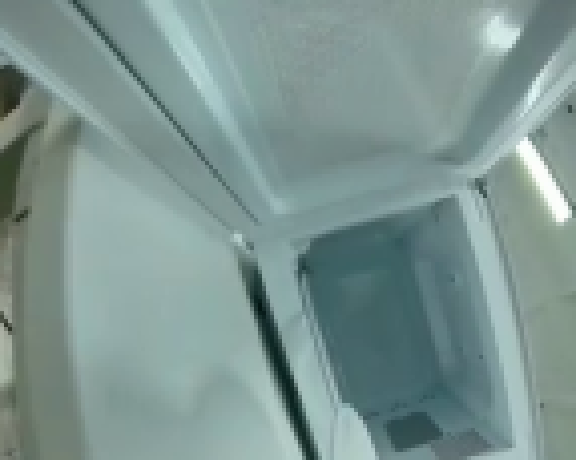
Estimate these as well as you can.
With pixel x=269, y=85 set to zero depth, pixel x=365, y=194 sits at 11.5 centimetres.
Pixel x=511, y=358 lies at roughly 23.4 centimetres from the camera.
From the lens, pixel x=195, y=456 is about 10.8 centimetres away.
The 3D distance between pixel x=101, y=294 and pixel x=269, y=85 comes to 10.7 centimetres.
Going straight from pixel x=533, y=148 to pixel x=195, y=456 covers 315.1 centimetres.
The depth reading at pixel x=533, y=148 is 226.6 centimetres.
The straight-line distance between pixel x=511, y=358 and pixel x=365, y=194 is 21.3 centimetres.
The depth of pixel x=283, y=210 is 24.5 centimetres.
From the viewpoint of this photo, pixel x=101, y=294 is 10.3 centimetres away.
